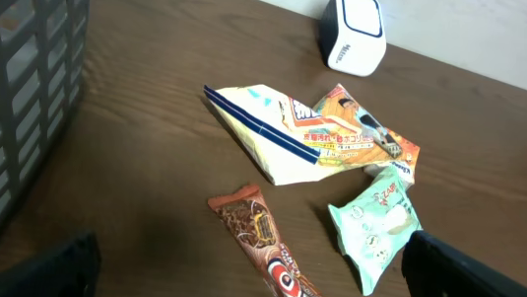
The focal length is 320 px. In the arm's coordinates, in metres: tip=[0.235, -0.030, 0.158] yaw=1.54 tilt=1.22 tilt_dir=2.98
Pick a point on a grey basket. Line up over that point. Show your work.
Grey basket: pixel (12, 0)
Where the gripper would land: below the picture
Gap right in the picture ~ -0.097 m
Gap up in the picture ~ 0.079 m
Picture right, in the arm's axes = (cos(yaw), sin(yaw)) = (cos(1.54), sin(1.54)) = (0.031, 1.000)
Picture up, in the arm's axes = (-sin(yaw), cos(yaw)) = (-1.000, 0.031)
Move = gap right * picture right + gap up * picture up = -0.097 * (0.031, 1.000) + 0.079 * (-1.000, 0.031) = (-0.082, -0.095) m
Target = tip + move = (0.235, -0.030) + (-0.082, -0.095) = (0.153, -0.125) m
Distance to move = sqrt((-0.082)**2 + (-0.095)**2) = 0.125 m
Lined up before moving (within 0.02 m)? 0.125 >= 0.02, so no
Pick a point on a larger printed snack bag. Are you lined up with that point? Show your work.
Larger printed snack bag: pixel (307, 143)
Where the gripper would land: below the picture
Gap right in the picture ~ 0.100 m
Gap up in the picture ~ 0.161 m
Picture right, in the arm's axes = (cos(yaw), sin(yaw)) = (cos(1.54), sin(1.54)) = (0.031, 1.000)
Picture up, in the arm's axes = (-sin(yaw), cos(yaw)) = (-1.000, 0.031)
Move = gap right * picture right + gap up * picture up = 0.100 * (0.031, 1.000) + 0.161 * (-1.000, 0.031) = (-0.158, 0.105) m
Target = tip + move = (0.235, -0.030) + (-0.158, 0.105) = (0.077, 0.075) m
Distance to move = sqrt((-0.158)**2 + 0.105**2) = 0.190 m
Lined up (within 0.02 m)? 0.190 >= 0.02, so no
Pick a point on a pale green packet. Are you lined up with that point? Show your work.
Pale green packet: pixel (375, 221)
Where the gripper would land: below the picture
Gap right in the picture ~ 0.173 m
Gap up in the picture ~ 0.102 m
Picture right, in the arm's axes = (cos(yaw), sin(yaw)) = (cos(1.54), sin(1.54)) = (0.031, 1.000)
Picture up, in the arm's axes = (-sin(yaw), cos(yaw)) = (-1.000, 0.031)
Move = gap right * picture right + gap up * picture up = 0.173 * (0.031, 1.000) + 0.102 * (-1.000, 0.031) = (-0.097, 0.176) m
Target = tip + move = (0.235, -0.030) + (-0.097, 0.176) = (0.138, 0.146) m
Distance to move = sqrt((-0.097)**2 + 0.176**2) = 0.201 m
Lined up (within 0.02 m)? 0.201 >= 0.02, so no
